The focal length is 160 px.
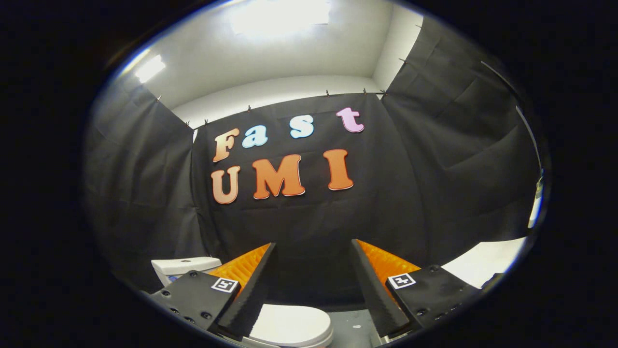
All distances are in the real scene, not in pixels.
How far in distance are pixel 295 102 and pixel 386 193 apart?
1267 millimetres

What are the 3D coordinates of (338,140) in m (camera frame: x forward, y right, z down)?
(1.207, 0.195, -0.364)

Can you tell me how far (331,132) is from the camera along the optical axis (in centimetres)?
123.3

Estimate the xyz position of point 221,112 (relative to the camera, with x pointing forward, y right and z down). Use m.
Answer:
(1.588, -1.166, -0.993)

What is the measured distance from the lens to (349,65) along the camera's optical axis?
1.735 m

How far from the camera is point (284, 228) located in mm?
1062

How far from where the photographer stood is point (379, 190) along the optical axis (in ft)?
3.438

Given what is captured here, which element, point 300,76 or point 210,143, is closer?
point 210,143

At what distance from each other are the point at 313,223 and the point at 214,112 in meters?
1.946

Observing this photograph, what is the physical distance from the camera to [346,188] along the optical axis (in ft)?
3.561

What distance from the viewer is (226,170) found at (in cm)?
126.3

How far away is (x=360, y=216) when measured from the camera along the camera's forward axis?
1.015 meters

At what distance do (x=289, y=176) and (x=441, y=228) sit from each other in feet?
3.931

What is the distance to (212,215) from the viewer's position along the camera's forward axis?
1175 millimetres

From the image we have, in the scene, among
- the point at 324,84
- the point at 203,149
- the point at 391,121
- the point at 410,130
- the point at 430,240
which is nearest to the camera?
the point at 430,240

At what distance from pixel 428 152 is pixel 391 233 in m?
0.718

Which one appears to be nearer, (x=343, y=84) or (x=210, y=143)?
(x=210, y=143)

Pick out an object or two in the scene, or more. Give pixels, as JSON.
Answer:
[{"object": "grey floor", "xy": [355, 328]}, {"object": "white cistern", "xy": [186, 267]}]
